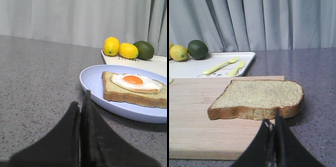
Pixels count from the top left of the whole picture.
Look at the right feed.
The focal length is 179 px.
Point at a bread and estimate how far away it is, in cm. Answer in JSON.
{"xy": [259, 99], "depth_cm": 28.5}
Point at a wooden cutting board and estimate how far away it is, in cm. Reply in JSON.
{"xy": [184, 120], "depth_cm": 27.5}
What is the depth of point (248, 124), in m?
0.256
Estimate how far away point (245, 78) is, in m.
0.424
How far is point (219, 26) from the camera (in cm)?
74.5
